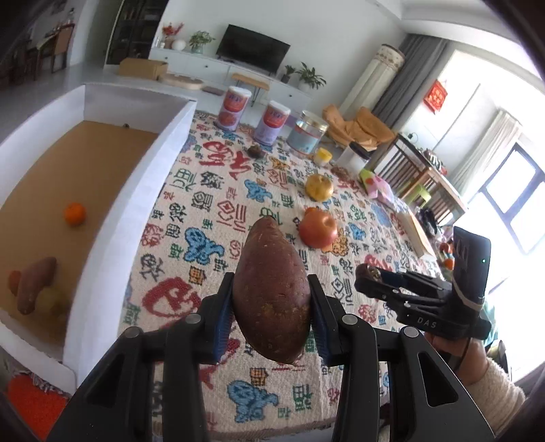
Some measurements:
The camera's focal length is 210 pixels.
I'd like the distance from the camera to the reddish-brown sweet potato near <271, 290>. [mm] about 90 millimeters
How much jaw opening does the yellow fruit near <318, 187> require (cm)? about 6.6 centimeters
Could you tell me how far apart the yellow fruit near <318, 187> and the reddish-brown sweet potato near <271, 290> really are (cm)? about 39.8 centimeters
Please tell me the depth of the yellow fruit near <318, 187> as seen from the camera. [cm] about 45.6 centimeters
